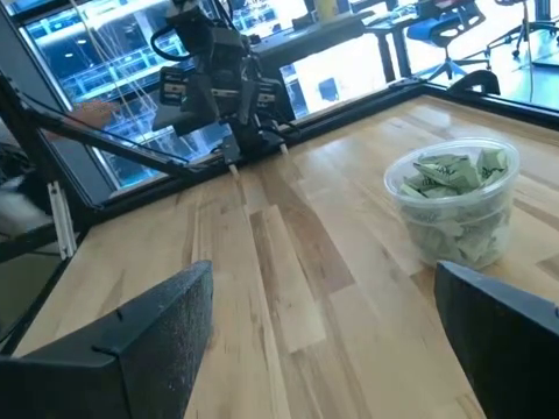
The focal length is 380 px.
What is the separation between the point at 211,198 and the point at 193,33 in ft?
0.869

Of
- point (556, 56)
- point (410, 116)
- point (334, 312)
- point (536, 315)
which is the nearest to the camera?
point (536, 315)

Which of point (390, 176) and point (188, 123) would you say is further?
point (188, 123)

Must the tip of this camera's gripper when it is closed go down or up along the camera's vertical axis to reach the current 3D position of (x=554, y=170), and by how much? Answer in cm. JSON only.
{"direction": "up", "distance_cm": 6.1}

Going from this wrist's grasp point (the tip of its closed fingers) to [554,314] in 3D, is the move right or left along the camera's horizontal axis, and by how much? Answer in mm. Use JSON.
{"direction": "right", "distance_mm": 38}

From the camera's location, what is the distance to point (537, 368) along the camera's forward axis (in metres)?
0.067

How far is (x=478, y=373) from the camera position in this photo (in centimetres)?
8.4

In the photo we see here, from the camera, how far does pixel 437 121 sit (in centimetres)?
61.9

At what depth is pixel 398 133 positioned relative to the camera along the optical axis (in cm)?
63.3

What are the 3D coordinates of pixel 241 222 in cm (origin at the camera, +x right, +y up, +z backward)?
(-5.3, -1.9, -54.6)

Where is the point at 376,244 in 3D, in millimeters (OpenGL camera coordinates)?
(103, -37, -396)

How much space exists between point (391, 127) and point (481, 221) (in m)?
0.415

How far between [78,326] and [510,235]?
0.484 m

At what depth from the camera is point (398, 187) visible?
0.323 meters

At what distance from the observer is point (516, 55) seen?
7.878 ft

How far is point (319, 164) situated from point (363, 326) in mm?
366

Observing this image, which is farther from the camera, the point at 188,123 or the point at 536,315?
the point at 188,123

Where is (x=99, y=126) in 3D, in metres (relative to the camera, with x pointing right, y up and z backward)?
(-0.319, 0.148, -0.683)

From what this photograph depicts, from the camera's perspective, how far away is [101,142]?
0.657 meters

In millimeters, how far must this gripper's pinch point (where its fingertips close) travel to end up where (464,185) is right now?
222

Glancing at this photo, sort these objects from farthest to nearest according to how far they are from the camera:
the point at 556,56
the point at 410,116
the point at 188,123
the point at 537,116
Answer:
the point at 556,56, the point at 410,116, the point at 188,123, the point at 537,116

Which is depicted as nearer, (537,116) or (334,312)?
(334,312)

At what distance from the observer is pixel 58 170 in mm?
671

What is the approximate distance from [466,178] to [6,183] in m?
0.810

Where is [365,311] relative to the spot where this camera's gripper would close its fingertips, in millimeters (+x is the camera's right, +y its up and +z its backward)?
(59, -69, -215)

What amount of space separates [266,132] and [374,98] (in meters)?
0.243

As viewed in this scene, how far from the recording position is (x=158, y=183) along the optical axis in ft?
2.520
